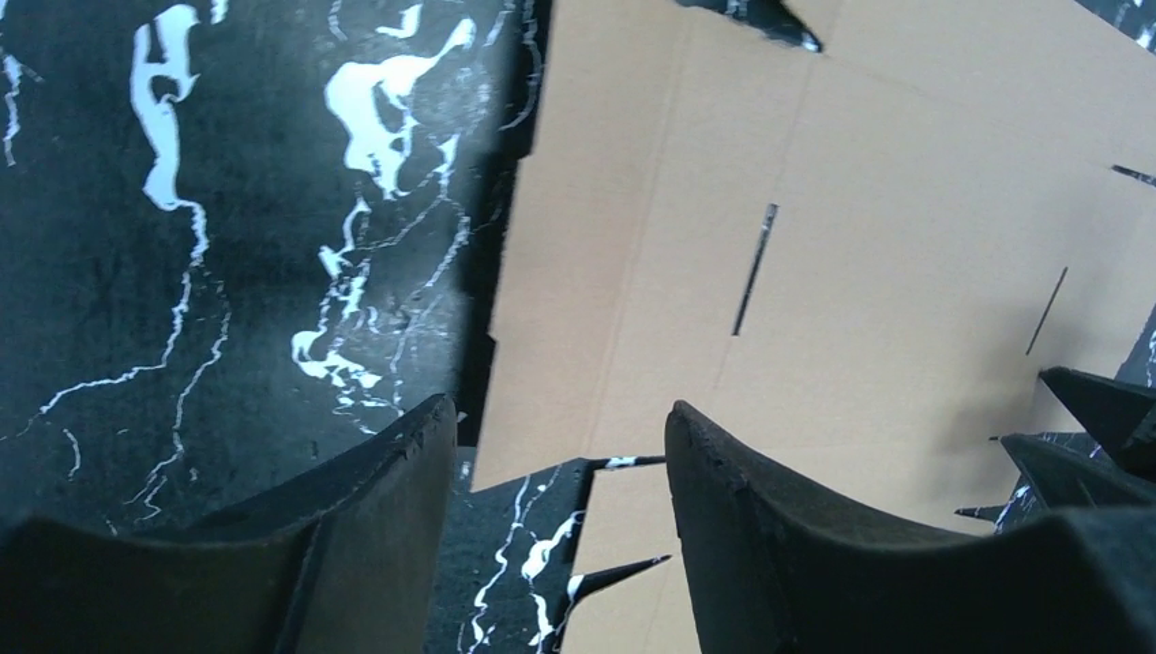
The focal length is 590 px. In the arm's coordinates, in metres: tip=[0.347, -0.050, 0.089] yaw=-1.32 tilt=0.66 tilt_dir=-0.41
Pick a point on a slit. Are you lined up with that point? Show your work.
Slit: pixel (772, 210)
Going straight down, the gripper lands at: (473, 316)
Gap right in the picture ≈ 0.132 m
Gap up in the picture ≈ 0.030 m
Picture right, in the arm's axes = (cos(yaw), sin(yaw)) = (cos(-1.32), sin(-1.32)) = (0.248, -0.969)
Picture up, in the arm's axes = (-sin(yaw), cos(yaw)) = (0.969, 0.248)
Move = gap right · picture right + gap up · picture up = 0.132 · (0.248, -0.969) + 0.030 · (0.969, 0.248) = (0.062, -0.120) m
New position = tip + move = (0.347, -0.050) + (0.062, -0.120) = (0.409, -0.170) m
Length of the move = √(0.062² + (-0.120)²) = 0.135 m
Lined up (within 0.02 m)? 0.135 ≥ 0.02, so no
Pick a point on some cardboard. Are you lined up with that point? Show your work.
Cardboard: pixel (929, 142)
Going straight down, the gripper lands at: (473, 316)
Gap right in the picture ≈ 0.222 m
Gap up in the picture ≈ 0.057 m
Picture right, in the arm's axes = (cos(yaw), sin(yaw)) = (cos(-1.32), sin(-1.32)) = (0.248, -0.969)
Picture up, in the arm's axes = (-sin(yaw), cos(yaw)) = (0.969, 0.248)
Move = gap right · picture right + gap up · picture up = 0.222 · (0.248, -0.969) + 0.057 · (0.969, 0.248) = (0.110, -0.201) m
New position = tip + move = (0.347, -0.050) + (0.110, -0.201) = (0.457, -0.251) m
Length of the move = √(0.110² + (-0.201)²) = 0.229 m
Lined up (within 0.02 m)? 0.229 ≥ 0.02, so no
